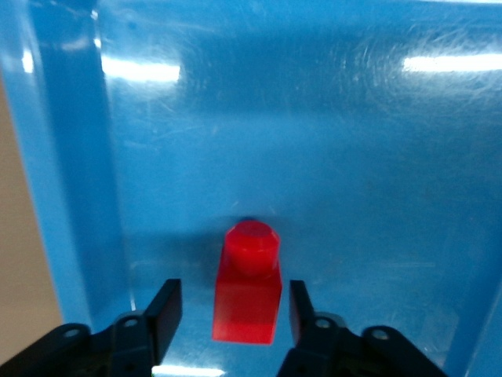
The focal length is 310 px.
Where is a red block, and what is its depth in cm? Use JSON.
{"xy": [248, 280], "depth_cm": 13.5}
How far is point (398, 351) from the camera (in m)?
0.097
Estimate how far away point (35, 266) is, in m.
0.169
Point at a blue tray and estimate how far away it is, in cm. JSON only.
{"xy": [339, 122], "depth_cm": 13.8}
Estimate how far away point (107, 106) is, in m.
0.134
